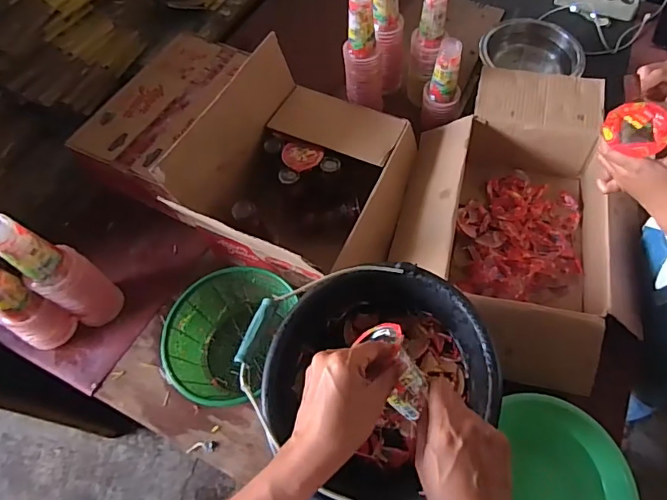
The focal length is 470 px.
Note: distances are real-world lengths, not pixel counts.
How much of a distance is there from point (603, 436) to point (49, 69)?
1091 mm

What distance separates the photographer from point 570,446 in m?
0.666

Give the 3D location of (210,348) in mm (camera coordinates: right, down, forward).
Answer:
(-195, 157, 811)

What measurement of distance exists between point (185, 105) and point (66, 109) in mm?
222

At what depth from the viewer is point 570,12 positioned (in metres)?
1.105

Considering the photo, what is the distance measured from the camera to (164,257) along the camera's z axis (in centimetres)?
90.0

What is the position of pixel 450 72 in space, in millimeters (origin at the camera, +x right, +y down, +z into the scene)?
(217, -328, 823)

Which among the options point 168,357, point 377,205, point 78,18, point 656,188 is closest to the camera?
point 656,188

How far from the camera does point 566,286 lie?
78.5 cm

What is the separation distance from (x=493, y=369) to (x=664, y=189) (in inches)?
11.60

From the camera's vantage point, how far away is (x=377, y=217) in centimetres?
79.2

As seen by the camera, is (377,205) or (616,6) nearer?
(377,205)

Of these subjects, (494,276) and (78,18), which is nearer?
(494,276)

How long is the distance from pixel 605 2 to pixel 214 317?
116.4 centimetres

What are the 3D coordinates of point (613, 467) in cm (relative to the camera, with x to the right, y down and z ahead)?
(37.6, 29.0, 62.2)

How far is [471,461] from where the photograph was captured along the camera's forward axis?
0.399 metres

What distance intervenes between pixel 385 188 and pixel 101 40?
661mm

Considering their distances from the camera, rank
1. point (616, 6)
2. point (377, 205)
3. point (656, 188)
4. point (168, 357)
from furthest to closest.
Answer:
point (616, 6) → point (377, 205) → point (168, 357) → point (656, 188)

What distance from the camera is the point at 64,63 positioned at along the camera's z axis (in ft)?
2.997

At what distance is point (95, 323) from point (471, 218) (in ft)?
2.207

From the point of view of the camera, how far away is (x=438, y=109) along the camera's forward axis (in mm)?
901

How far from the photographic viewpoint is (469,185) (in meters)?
0.957

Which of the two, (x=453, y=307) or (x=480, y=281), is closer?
(x=453, y=307)
